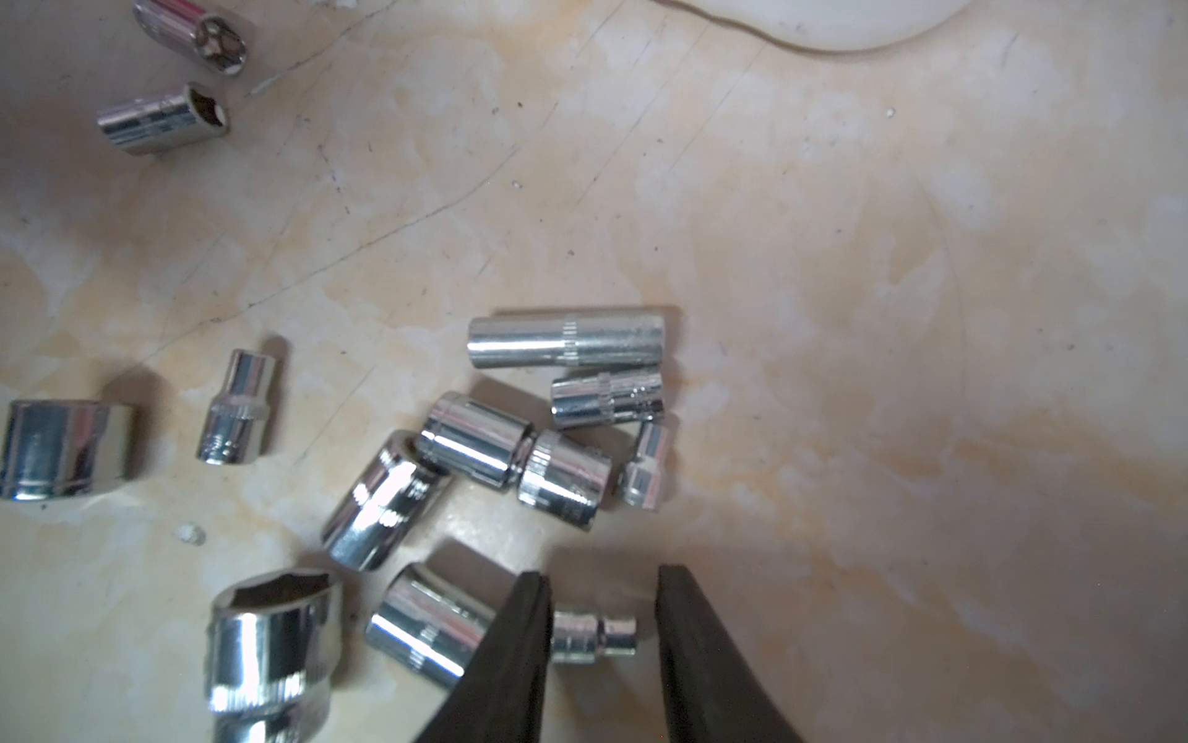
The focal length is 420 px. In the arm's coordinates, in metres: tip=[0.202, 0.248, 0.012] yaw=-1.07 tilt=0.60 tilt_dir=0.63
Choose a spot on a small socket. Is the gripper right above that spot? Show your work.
Small socket: pixel (596, 632)
Spot straight below the gripper: (602, 591)
Offset right in the picture ≈ -0.002 m
Offset up in the picture ≈ -0.007 m
Picture right, in the arm's axes = (cos(yaw), sin(yaw)) = (cos(-1.07), sin(-1.07)) = (0.480, -0.877)
Picture up, in the arm's axes = (-sin(yaw), cos(yaw)) = (0.877, 0.480)
Move = offset right × picture right + offset up × picture up = -0.002 × (0.480, -0.877) + (-0.007) × (0.877, 0.480) = (-0.007, -0.002) m
Goal = tip + move = (0.202, 0.248) + (-0.007, -0.002) = (0.195, 0.246) m
Distance to move = √((-0.007)² + (-0.002)²) = 0.007 m
Lined up (within 0.02 m)? 0.007 < 0.02, so yes
